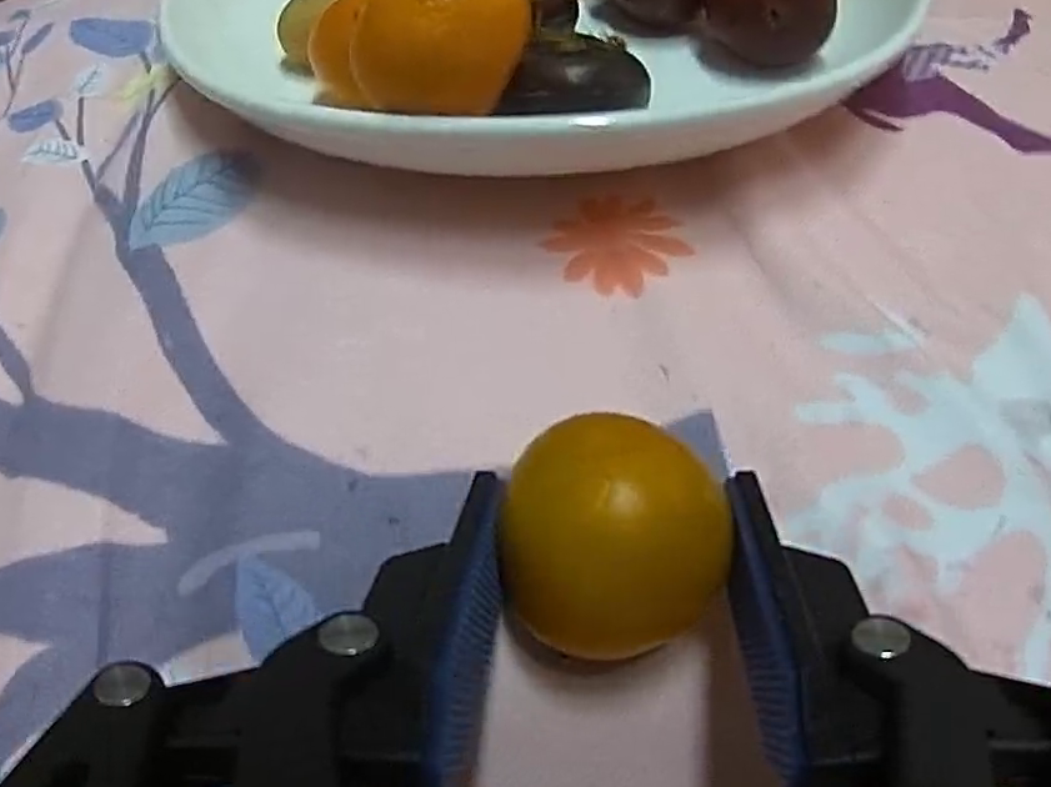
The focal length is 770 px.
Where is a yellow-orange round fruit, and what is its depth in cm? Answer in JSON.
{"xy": [616, 535], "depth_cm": 10.0}
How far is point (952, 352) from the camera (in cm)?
16.3
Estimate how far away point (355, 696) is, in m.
0.071
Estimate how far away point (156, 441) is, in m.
0.137
